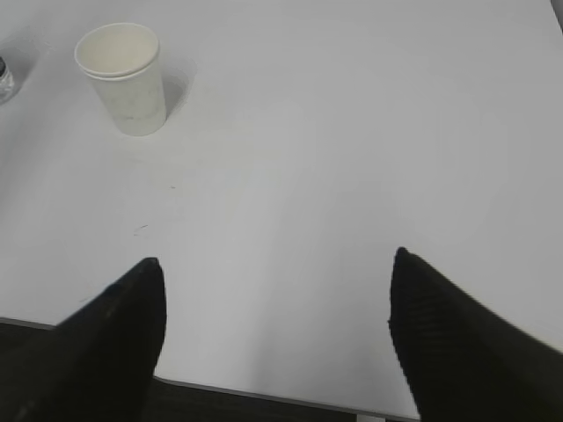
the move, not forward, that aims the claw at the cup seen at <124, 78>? 5 inches left and 0 inches up, then it's aligned.
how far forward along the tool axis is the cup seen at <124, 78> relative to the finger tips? Something like 11 inches.
